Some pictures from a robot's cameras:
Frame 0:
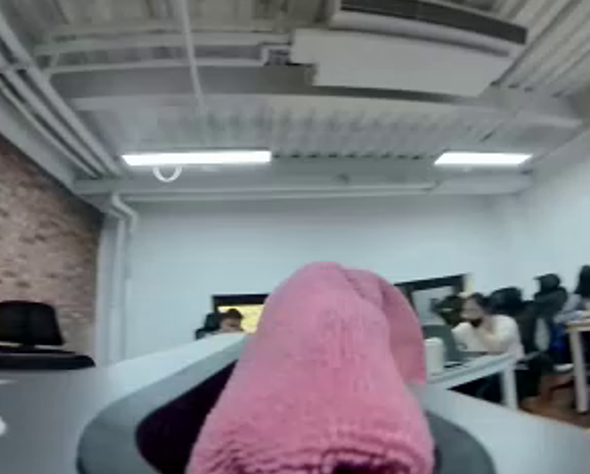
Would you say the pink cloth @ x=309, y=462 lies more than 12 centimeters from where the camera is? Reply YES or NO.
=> NO
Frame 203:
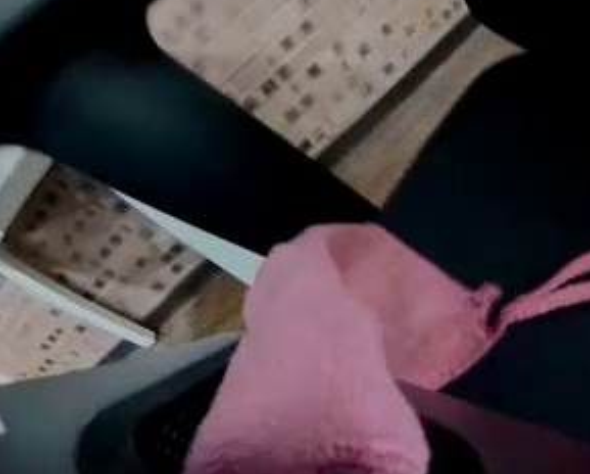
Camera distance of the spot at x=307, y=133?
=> Approximately 95 centimeters.
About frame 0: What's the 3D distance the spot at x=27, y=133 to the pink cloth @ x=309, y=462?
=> Around 258 centimeters.
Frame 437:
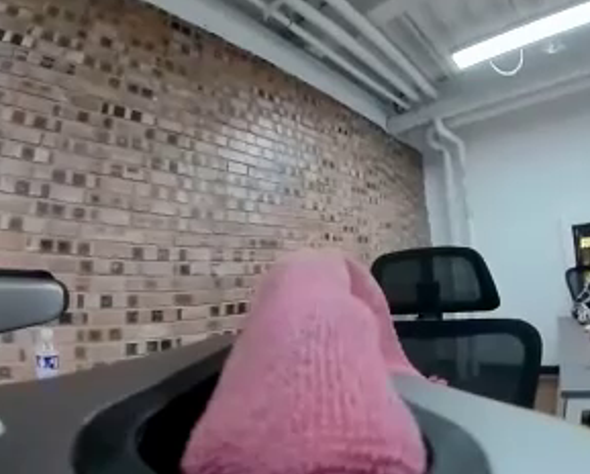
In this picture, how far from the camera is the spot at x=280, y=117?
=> Maybe 167 centimeters.
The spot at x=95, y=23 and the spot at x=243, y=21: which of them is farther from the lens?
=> The spot at x=243, y=21 sits farther back.
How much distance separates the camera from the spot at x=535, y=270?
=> I'd say 241 centimeters.
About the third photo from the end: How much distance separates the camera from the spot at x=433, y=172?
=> The camera is 336 centimeters from the spot at x=433, y=172.
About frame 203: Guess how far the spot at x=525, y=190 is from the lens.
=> Close to 11 centimeters.
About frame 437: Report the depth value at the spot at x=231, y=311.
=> Roughly 136 centimeters.
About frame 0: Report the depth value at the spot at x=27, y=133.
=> It's about 167 centimeters away.
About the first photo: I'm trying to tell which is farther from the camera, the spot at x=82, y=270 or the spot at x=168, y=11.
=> Farther: the spot at x=82, y=270
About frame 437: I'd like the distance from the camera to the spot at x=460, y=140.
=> I'd say 267 centimeters.
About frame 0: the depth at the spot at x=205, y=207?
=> The spot at x=205, y=207 sits about 368 centimeters away.
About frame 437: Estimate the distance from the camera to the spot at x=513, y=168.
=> Depth: 249 centimeters.
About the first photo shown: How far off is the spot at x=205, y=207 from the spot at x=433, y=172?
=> Best guess: 277 centimeters.
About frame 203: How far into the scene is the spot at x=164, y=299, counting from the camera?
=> 111 centimeters from the camera.
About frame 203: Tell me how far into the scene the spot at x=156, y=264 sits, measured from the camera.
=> Looks like 102 centimeters.
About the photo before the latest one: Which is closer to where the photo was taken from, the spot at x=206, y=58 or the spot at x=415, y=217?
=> The spot at x=415, y=217, it seems.
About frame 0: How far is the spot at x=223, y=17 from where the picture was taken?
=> Somewhere near 161 centimeters.
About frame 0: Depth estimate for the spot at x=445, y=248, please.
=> 377 centimeters from the camera.
